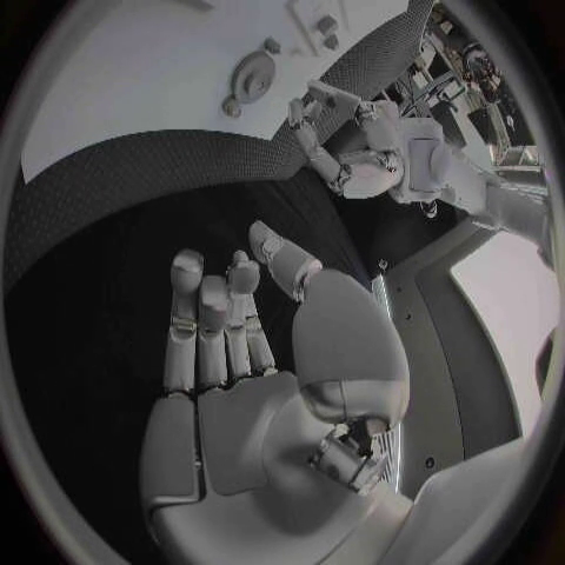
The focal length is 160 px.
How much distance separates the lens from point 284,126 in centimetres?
28.2

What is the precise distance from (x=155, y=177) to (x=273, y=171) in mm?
385

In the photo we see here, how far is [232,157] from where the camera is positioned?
25.9 cm

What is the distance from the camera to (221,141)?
0.20 metres

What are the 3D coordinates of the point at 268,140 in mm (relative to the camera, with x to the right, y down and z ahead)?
(-22, -248, 295)

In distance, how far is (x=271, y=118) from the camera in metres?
0.23

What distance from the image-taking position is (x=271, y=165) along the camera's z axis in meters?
0.41

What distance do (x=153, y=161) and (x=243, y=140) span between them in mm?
161

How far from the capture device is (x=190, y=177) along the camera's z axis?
0.707 ft

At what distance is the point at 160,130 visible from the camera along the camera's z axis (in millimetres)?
111

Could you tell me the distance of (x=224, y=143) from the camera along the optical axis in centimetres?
21.0

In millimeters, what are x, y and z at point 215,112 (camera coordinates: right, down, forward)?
(-79, -171, 146)

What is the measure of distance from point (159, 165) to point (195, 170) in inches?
2.84

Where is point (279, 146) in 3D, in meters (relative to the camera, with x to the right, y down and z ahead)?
(0.002, -0.279, 0.351)

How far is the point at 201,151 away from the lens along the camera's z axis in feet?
0.62
